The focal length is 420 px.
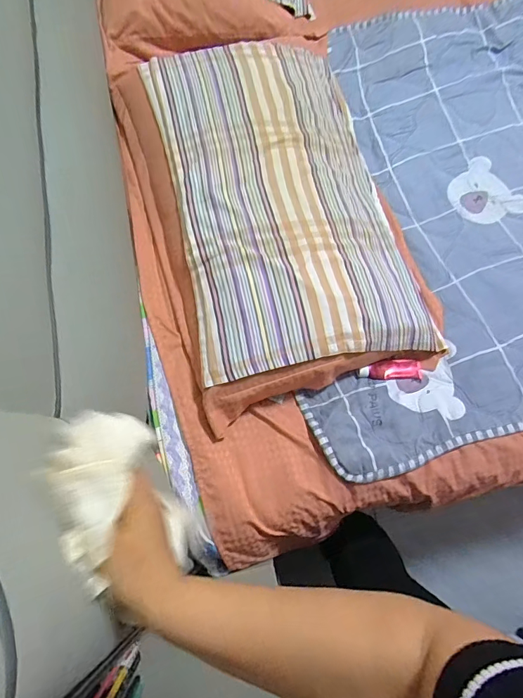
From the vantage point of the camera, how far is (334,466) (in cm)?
75.0

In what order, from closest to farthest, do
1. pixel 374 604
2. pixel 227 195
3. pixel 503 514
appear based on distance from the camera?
pixel 374 604 → pixel 227 195 → pixel 503 514

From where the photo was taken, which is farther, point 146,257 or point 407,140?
point 407,140

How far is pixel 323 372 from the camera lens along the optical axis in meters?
0.773

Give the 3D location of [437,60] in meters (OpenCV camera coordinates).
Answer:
(0.467, -0.763, 1.109)

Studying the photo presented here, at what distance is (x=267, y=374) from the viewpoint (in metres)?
0.738

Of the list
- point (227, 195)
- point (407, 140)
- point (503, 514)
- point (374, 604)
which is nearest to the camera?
point (374, 604)

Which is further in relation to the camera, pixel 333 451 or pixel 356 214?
pixel 356 214

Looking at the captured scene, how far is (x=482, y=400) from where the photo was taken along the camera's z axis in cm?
86.1

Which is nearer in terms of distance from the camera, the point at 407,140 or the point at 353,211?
the point at 353,211

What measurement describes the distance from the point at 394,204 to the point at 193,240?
0.540m

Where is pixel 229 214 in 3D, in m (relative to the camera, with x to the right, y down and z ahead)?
(-0.061, -0.259, 0.803)

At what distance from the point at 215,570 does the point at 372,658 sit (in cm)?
55.2

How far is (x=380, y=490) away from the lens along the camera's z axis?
787 mm

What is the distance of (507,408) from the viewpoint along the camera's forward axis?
33.74 inches

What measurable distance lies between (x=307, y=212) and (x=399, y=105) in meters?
0.505

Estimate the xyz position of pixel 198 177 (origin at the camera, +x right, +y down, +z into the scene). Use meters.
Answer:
(-0.123, -0.336, 0.820)

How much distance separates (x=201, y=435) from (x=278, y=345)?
217mm

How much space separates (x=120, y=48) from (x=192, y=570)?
118.9 cm

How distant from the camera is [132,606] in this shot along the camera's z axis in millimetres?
326

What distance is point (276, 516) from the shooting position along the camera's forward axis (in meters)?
0.749

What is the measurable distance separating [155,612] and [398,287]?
723 mm

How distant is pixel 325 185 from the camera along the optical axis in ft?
2.923
